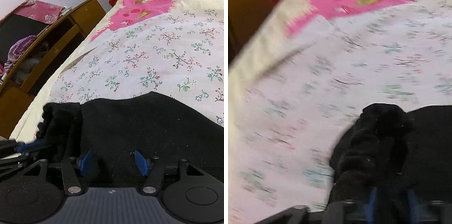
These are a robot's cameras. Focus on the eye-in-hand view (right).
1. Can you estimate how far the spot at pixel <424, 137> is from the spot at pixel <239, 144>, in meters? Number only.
0.228
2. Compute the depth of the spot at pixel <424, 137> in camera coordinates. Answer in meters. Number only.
0.224
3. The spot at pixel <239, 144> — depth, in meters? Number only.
0.275
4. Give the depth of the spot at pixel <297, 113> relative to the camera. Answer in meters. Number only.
0.301
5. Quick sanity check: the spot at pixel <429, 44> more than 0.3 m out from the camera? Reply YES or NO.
YES.
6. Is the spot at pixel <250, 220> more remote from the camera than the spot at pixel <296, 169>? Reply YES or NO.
NO.
